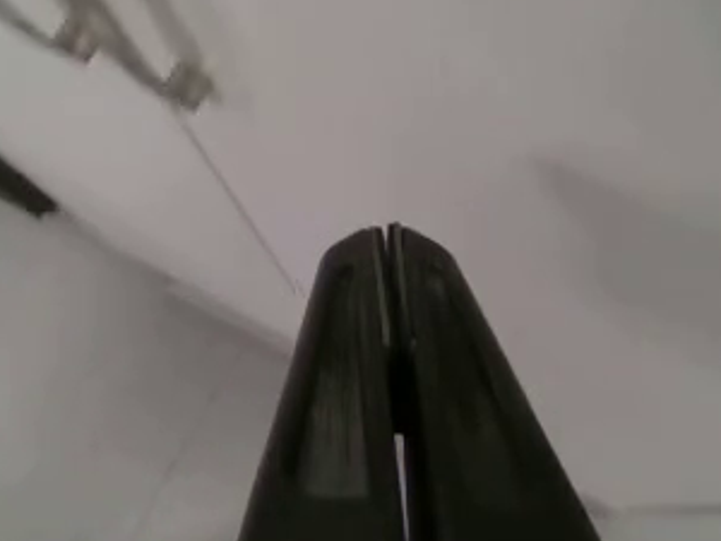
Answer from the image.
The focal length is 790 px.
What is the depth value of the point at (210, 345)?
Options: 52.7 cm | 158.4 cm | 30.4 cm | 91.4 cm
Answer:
91.4 cm
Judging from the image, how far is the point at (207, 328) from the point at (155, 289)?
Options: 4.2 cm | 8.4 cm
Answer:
8.4 cm
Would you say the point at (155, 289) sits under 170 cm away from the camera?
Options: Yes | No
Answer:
Yes
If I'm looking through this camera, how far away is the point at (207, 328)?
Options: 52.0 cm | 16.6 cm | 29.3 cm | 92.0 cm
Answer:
92.0 cm
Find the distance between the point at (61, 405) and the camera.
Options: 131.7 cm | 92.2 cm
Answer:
92.2 cm
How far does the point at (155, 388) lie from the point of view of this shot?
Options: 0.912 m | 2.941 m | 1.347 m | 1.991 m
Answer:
0.912 m
